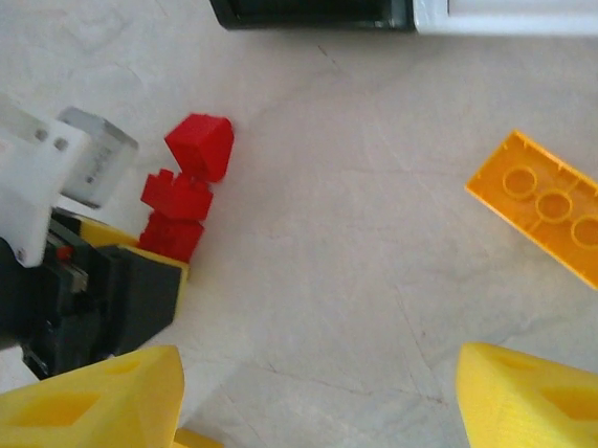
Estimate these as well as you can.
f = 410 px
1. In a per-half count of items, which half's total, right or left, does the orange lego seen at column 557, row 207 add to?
right
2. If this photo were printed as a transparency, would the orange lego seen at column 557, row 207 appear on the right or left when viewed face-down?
left
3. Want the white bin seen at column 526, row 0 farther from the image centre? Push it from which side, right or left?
left
